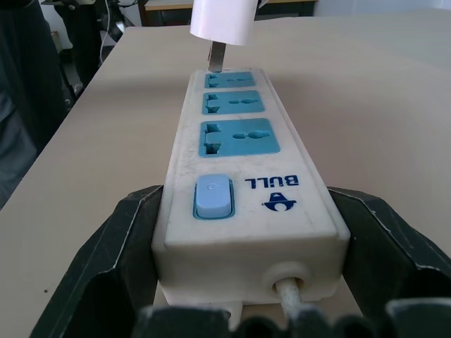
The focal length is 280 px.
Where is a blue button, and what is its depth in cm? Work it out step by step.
Pixel: (212, 197)
Edges: (194, 196), (233, 196)
Size in pixels = 233 − 194 = 39 px
Real size ≈ 1.2 cm
Depth = focal length × real size / size in pixels = 280 × 1.2 / 39 = 8.6 cm
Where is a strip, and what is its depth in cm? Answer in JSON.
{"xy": [239, 169], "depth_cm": 9.7}
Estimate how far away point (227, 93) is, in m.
0.157
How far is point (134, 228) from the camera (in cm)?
6.5
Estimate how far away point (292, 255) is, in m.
0.074
